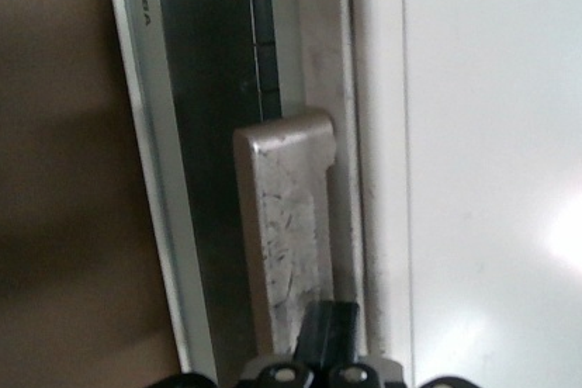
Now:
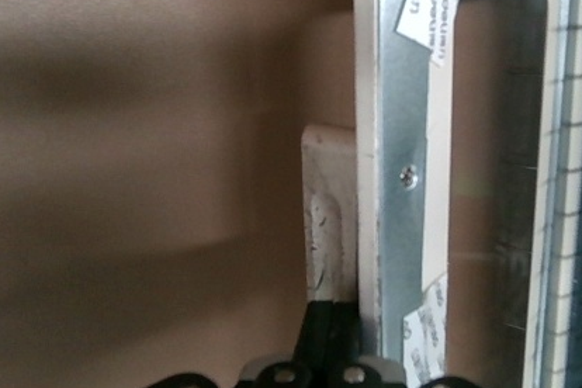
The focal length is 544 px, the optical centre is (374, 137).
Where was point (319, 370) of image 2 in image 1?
on the gripper
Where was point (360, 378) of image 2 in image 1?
on the gripper
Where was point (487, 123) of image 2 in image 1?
[100, 107]
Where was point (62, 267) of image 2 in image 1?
out of view
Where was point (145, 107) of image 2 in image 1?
out of view
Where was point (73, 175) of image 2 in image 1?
out of view
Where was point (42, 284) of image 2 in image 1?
out of view
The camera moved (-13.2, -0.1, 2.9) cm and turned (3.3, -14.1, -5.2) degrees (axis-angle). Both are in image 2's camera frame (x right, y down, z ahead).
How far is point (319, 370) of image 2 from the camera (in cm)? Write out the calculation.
Match in image 1: it moves with the camera, so can't triangulate
Estimated depth ≈ 11.5 cm
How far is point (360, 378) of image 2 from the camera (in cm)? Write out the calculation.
Match in image 1: it moves with the camera, so can't triangulate
Estimated depth ≈ 10.5 cm
